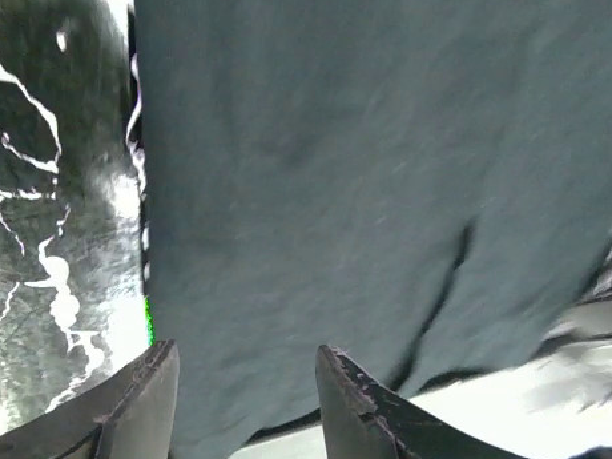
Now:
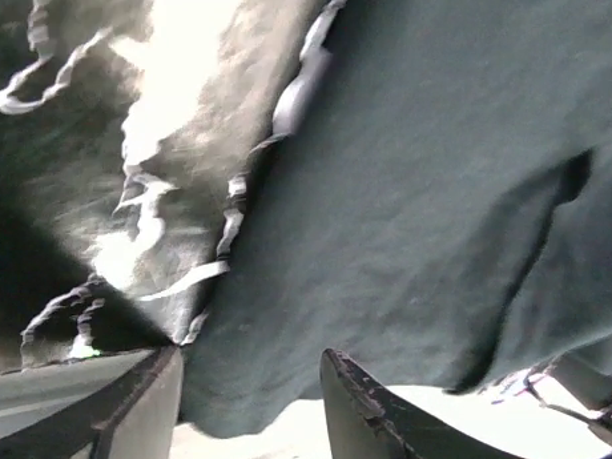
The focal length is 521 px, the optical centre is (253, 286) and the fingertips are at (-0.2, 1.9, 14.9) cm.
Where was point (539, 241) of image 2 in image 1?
[443, 292]
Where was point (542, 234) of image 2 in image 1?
[445, 287]
